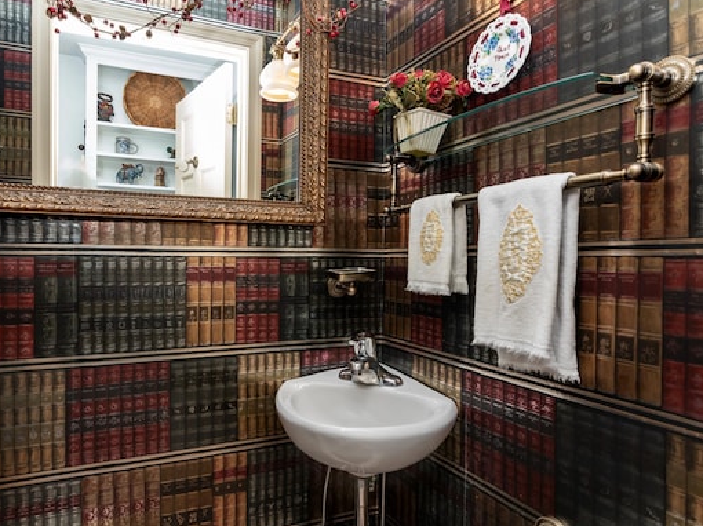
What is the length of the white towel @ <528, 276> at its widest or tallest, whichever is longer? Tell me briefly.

Looks like 373 millimeters.

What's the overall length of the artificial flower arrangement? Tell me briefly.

Best guess, 245 millimeters.

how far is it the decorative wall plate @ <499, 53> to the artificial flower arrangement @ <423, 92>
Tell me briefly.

I get 186 millimeters.

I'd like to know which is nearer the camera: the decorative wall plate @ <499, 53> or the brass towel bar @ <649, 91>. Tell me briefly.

The brass towel bar, it seems.

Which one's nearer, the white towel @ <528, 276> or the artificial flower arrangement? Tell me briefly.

That's the white towel.

